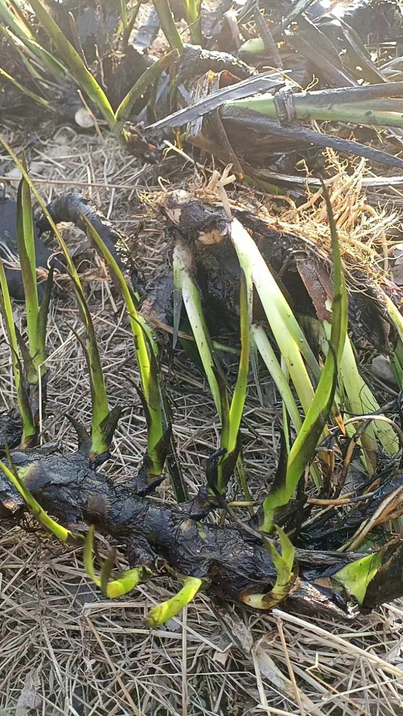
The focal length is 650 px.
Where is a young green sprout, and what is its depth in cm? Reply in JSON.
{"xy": [319, 397], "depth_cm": 53.2}
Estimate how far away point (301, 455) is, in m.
0.567
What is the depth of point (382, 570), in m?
0.565
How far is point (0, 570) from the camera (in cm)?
71.9
